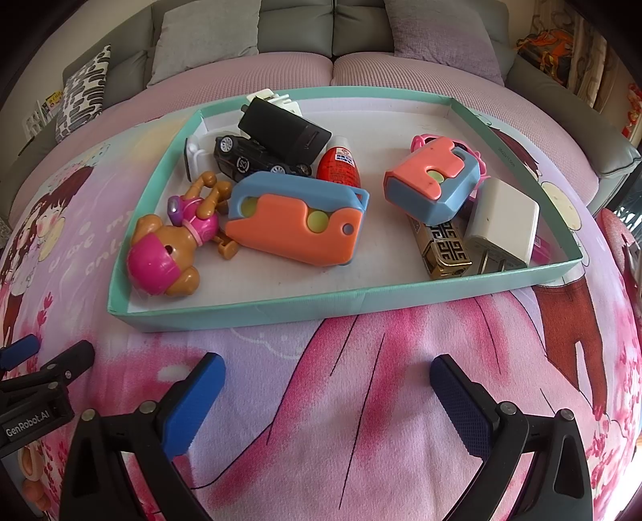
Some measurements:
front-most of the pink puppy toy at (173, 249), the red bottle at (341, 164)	the pink puppy toy
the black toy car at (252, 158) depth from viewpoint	12.7 cm
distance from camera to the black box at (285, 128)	12.6 cm
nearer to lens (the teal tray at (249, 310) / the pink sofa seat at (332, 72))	the teal tray
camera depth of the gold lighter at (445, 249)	11.5 cm
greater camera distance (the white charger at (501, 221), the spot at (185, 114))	the spot at (185, 114)
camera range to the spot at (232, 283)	12.7 cm
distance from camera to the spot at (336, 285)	12.5 cm
